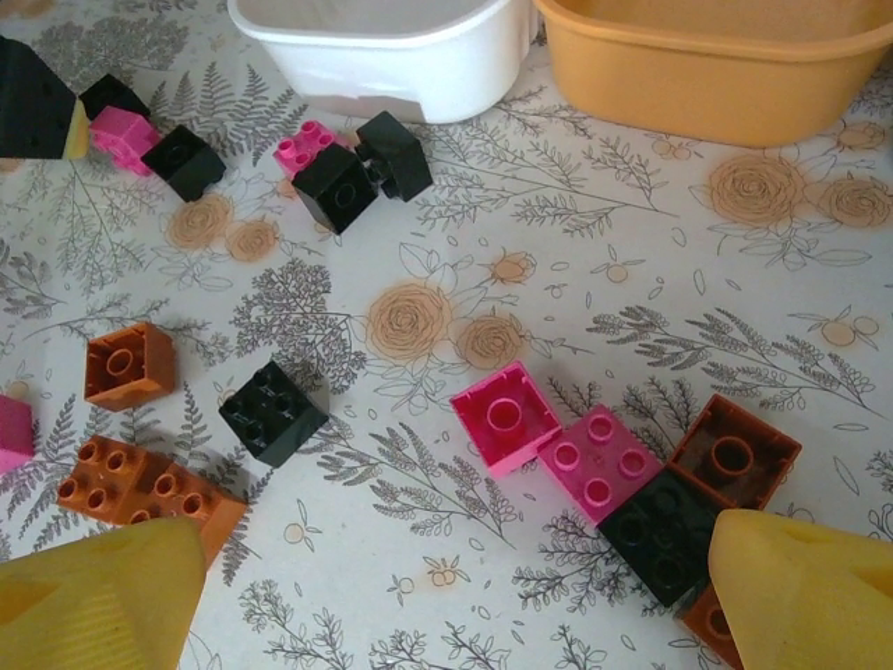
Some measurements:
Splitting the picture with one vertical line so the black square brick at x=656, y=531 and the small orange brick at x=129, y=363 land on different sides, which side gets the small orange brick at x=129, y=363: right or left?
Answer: left
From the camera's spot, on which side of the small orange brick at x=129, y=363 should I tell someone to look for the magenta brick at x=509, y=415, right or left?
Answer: right
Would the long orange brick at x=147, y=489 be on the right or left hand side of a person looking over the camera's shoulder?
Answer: left
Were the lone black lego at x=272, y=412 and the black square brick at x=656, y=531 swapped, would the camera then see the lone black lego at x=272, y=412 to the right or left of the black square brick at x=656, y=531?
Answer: right
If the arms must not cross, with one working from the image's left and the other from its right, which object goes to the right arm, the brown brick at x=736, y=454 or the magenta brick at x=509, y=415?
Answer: the brown brick
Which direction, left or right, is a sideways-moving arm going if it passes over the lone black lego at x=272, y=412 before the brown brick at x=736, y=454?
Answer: right
